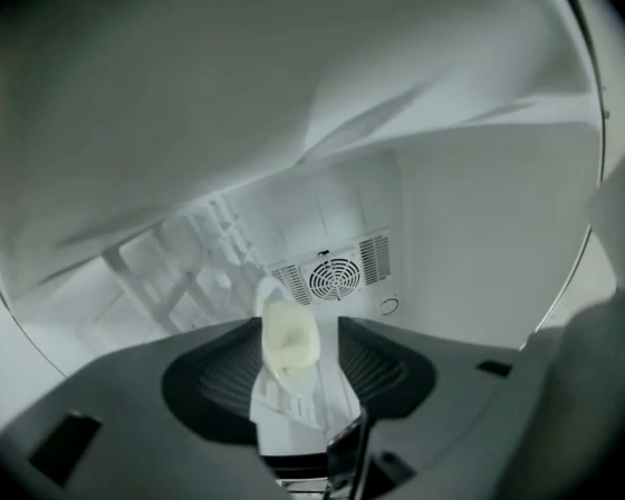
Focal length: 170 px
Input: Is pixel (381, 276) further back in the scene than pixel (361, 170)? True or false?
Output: true
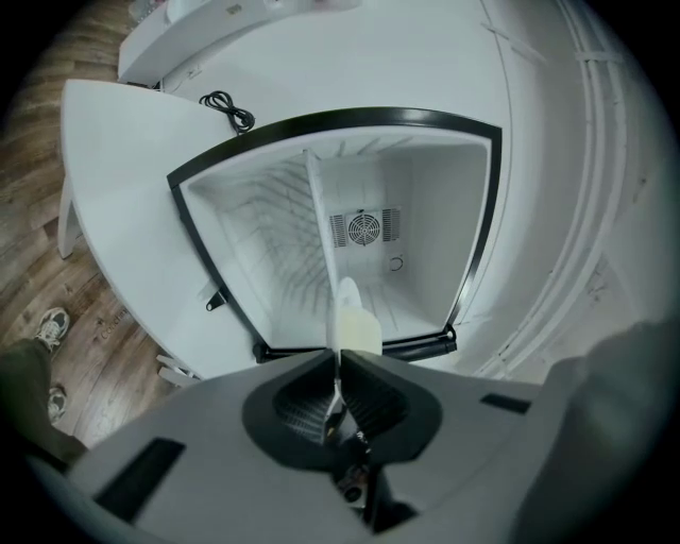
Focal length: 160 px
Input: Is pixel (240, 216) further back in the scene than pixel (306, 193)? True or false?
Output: false
